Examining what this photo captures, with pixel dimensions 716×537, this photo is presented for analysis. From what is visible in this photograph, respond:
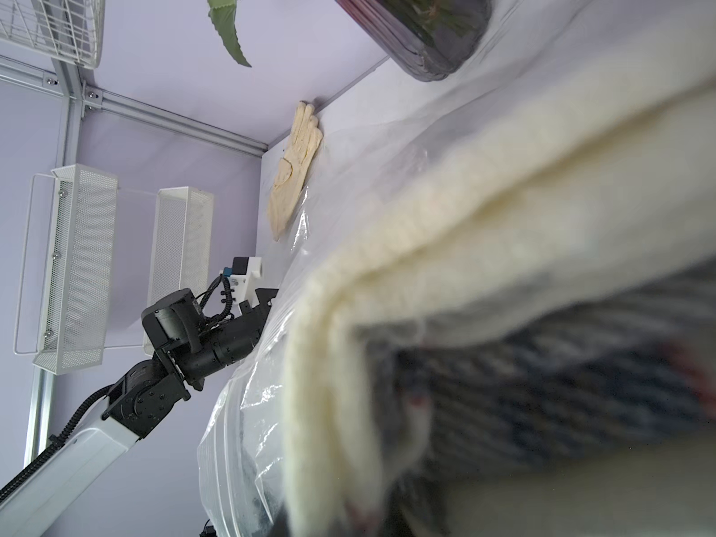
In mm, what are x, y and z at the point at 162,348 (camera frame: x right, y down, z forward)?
(-266, 101, 389)

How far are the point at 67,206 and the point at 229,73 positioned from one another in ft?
1.322

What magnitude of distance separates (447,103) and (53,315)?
0.763 meters

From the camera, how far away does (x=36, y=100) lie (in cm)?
52.7

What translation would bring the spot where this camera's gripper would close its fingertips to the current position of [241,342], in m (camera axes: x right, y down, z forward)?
(-0.162, 0.049, 0.327)

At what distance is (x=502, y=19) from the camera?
0.303m

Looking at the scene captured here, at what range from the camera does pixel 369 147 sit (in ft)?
1.420

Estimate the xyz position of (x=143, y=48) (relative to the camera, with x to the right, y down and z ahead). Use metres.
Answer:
(-0.350, -0.335, 0.458)

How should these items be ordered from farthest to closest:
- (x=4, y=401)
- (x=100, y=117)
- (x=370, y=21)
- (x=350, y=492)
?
(x=100, y=117) > (x=4, y=401) > (x=370, y=21) > (x=350, y=492)

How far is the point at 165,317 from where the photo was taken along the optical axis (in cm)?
38.7

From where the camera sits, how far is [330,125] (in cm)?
53.3

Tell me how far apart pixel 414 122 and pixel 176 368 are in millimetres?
438

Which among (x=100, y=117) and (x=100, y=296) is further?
(x=100, y=117)

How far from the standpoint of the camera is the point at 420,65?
33.6cm

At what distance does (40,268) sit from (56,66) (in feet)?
1.121

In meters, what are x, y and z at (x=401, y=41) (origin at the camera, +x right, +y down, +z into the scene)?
(0.042, -0.214, 0.305)

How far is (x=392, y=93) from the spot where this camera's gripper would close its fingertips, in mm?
423

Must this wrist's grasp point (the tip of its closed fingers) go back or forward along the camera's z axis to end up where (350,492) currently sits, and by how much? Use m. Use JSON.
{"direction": "back", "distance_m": 0.033}

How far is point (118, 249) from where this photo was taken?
60.7 cm

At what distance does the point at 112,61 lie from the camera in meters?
0.491

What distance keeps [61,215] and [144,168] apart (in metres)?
0.181

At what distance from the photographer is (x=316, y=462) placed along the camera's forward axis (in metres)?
0.062

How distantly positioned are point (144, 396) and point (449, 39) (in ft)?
1.721

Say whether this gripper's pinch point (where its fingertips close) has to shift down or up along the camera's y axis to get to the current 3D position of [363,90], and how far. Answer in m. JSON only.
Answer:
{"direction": "up", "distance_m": 0.306}

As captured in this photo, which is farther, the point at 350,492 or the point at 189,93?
the point at 189,93

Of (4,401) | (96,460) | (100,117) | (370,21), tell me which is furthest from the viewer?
(100,117)
